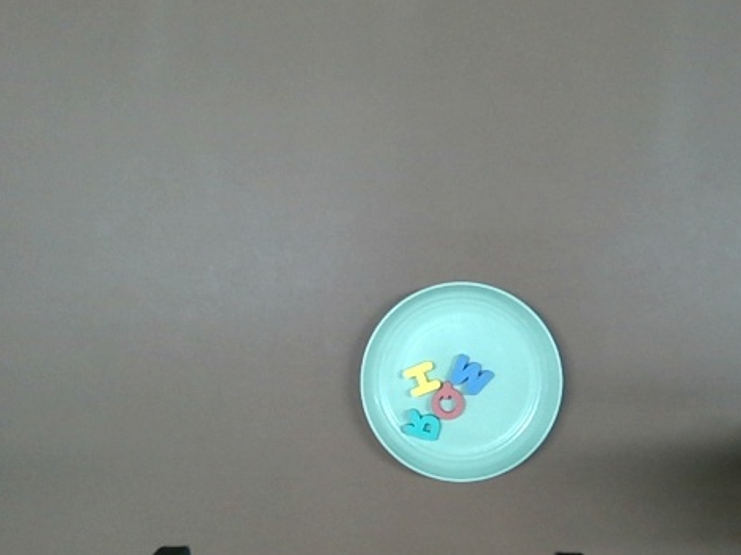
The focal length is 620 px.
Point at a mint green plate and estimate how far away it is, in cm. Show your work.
Position in the image: (455, 320)
Opposite edges: (361, 381), (561, 381)
Apparent size = 561 - 361 = 200 px
Real size: about 19.8 cm
Distance = focal length * real size / apparent size = 620 * 19.8 / 200 = 61.4 cm
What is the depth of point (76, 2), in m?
0.62
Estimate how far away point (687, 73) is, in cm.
60.1
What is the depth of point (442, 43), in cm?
60.9
